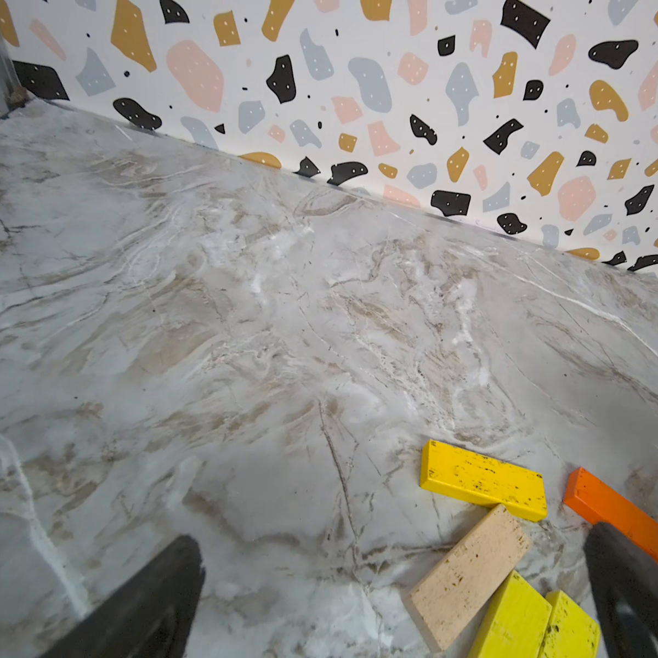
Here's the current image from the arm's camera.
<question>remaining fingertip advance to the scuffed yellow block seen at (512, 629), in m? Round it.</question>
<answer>0.06 m</answer>
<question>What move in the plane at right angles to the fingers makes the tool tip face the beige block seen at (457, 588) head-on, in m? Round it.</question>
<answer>0.04 m right, 0.12 m down</answer>
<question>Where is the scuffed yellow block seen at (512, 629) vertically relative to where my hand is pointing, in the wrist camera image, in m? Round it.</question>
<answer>0.14 m down</answer>
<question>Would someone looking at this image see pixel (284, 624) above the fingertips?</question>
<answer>no</answer>
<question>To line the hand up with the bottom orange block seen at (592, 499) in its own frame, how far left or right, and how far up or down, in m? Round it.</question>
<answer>0.16 m right, 0.13 m down</answer>
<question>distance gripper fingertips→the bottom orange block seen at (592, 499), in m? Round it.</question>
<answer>0.24 m</answer>
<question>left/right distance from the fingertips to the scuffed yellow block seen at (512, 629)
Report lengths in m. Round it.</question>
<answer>0.08 m right</answer>
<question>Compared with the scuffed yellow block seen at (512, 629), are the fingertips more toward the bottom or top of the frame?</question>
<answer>top</answer>
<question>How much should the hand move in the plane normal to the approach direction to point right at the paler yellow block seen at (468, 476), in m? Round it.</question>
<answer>0.06 m right, 0.10 m down</answer>
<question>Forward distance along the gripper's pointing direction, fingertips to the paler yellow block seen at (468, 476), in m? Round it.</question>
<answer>0.13 m</answer>
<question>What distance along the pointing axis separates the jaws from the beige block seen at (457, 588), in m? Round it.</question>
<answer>0.07 m</answer>
